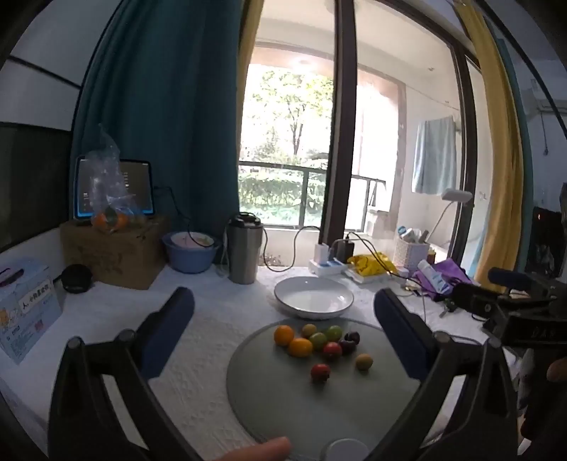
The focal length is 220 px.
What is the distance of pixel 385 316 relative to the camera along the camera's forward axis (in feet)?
0.316

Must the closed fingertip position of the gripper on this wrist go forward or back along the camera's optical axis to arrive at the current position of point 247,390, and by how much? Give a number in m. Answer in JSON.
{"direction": "forward", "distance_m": 0.094}

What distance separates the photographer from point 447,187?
4.486ft

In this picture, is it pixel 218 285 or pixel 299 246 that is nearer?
pixel 218 285

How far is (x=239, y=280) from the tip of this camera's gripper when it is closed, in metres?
0.423

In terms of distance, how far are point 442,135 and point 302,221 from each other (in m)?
1.635

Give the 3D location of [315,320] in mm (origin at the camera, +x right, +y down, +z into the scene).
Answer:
(68, 183, 406)

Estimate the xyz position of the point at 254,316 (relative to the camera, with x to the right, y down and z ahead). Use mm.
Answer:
(-53, 174, 406)

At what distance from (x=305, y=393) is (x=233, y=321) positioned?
0.655ft

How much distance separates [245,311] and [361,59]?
227.8 centimetres

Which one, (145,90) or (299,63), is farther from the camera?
(299,63)

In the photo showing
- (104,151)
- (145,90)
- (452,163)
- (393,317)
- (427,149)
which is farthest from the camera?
(427,149)

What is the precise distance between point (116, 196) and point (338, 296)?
572 millimetres

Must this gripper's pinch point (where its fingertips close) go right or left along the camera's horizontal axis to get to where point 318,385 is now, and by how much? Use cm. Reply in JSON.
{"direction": "right", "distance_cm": 5.1}

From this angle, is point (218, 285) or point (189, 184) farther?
point (189, 184)

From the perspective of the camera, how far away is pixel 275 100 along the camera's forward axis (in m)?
1.725

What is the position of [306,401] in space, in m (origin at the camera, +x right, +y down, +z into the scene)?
(0.032, 0.222, 0.214)

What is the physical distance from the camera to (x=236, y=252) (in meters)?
0.510

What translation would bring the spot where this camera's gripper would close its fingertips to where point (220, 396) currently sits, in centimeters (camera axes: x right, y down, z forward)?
(-7.8, 18.0, 7.9)

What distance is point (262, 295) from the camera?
1.622 ft

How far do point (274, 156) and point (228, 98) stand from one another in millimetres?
1507

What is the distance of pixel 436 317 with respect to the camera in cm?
38.9

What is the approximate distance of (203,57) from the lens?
1.490 ft

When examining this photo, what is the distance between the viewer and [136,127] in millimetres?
487

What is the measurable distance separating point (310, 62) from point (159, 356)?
2151mm

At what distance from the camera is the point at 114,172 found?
1.284 feet

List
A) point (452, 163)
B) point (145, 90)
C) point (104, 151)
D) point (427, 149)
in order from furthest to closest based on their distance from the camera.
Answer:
1. point (427, 149)
2. point (452, 163)
3. point (145, 90)
4. point (104, 151)
